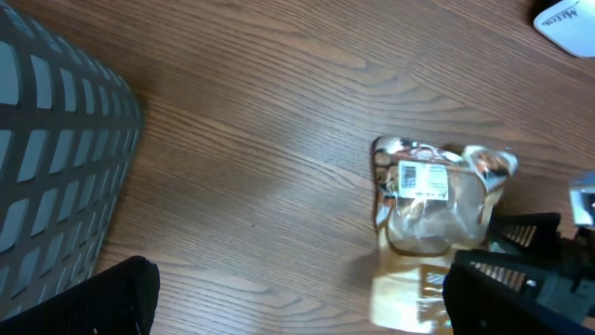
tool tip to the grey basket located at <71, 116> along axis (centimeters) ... 9
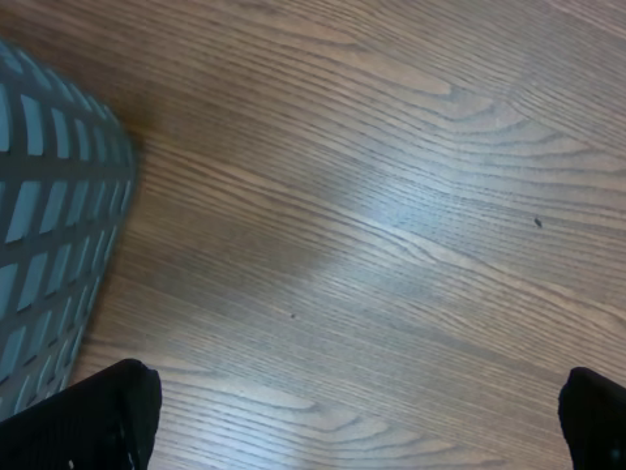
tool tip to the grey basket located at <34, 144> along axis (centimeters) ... 9
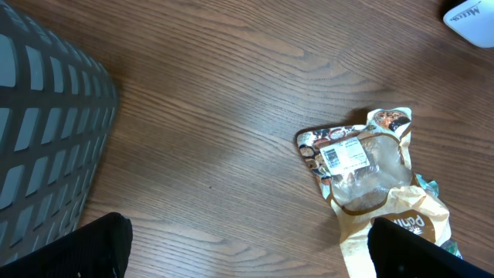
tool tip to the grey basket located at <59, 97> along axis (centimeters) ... 9
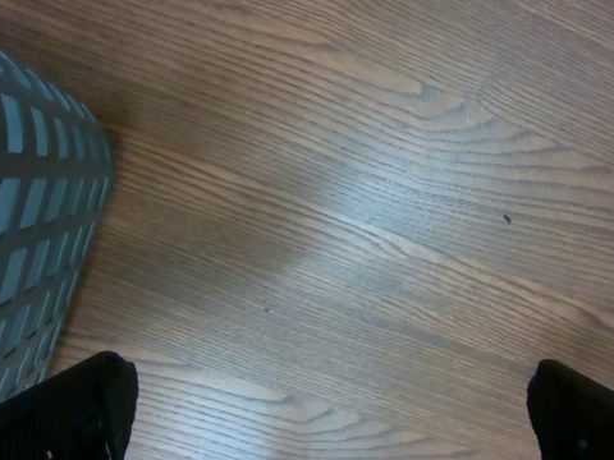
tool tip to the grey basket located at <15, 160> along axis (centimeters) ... 9
